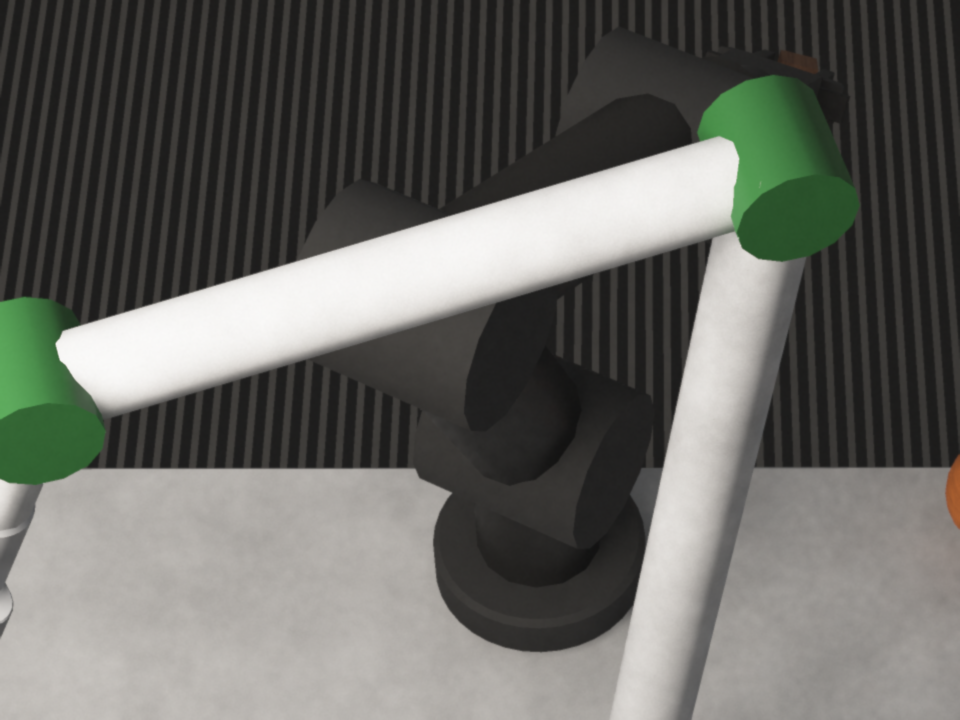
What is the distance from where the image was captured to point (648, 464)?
11.051 feet

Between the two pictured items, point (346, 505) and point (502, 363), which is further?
point (346, 505)

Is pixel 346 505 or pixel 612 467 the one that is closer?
pixel 612 467

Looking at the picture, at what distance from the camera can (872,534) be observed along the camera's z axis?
2.160m

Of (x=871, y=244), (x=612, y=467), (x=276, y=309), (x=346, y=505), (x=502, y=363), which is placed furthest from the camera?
(x=871, y=244)

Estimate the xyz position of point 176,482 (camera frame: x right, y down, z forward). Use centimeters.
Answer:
(-19.8, 8.0, 220.8)

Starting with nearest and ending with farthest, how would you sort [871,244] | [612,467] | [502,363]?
[502,363], [612,467], [871,244]

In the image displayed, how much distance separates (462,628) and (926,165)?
158.9 cm

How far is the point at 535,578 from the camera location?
2.095m

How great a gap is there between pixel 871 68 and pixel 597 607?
169.4 cm

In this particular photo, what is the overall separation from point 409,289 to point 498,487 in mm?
601

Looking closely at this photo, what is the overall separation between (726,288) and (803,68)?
760 millimetres

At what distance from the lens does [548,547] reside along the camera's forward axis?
6.796 feet

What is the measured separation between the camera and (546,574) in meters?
2.094

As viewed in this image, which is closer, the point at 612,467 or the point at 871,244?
the point at 612,467

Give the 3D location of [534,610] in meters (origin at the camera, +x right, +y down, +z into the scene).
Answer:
(0.034, 0.155, 2.093)

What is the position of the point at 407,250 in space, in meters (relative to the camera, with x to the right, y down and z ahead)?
(-0.030, -0.046, 1.424)

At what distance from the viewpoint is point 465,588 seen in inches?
82.87

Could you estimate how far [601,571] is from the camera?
6.918 ft

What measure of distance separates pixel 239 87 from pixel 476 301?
230.4cm

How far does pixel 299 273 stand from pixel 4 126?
7.583ft

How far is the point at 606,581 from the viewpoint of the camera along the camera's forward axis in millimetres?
2104

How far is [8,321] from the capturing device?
4.672 feet
